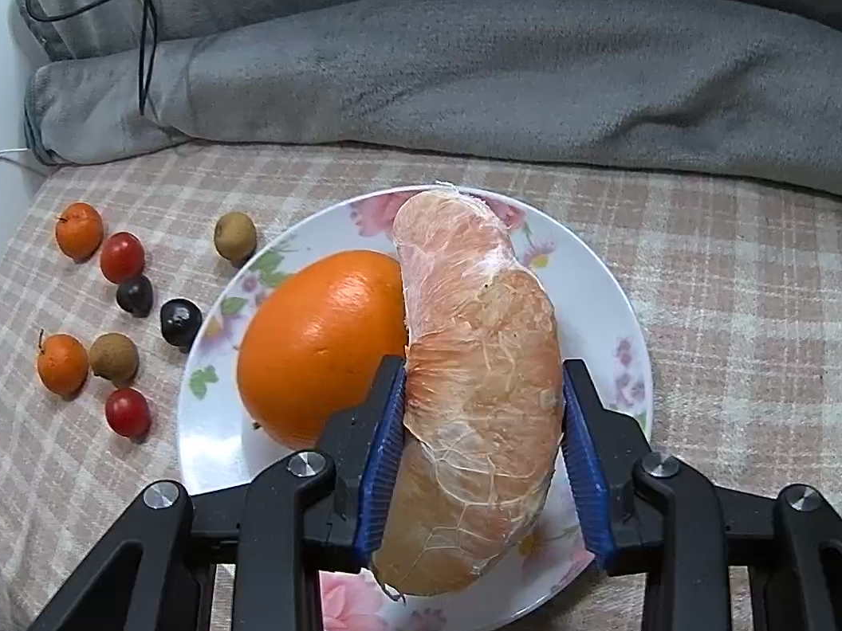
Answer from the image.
(1) farther from camera: the peeled citrus segment at (483, 357) or the red tomato at (124, 407)? Tell me briefly.
Solution: The red tomato is the farther one.
(2) Set the gripper width for the peeled citrus segment at (483, 357): how wide is it? No need to be exact. Tell me briefly.
Solution: It's about 35 millimetres across.
(3) Checking: how far is the floral plate from my camera right now? No need to be exact. Tell me briefly.
Solution: 162 millimetres from the camera.
